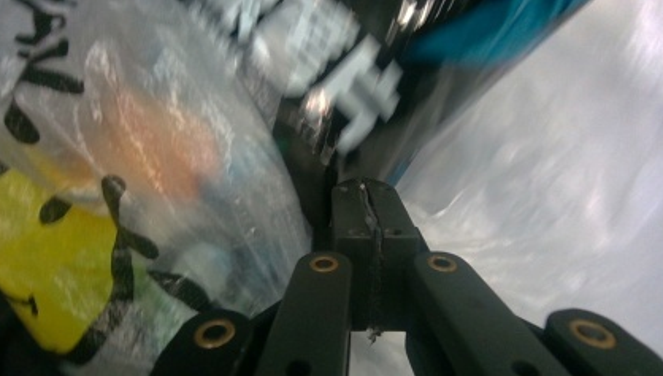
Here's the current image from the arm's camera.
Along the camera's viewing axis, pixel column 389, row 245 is 8.6 cm out.
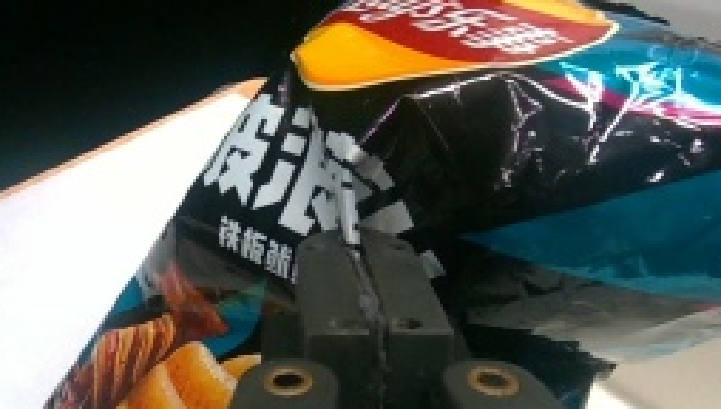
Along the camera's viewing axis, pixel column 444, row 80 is 11.6 cm out.
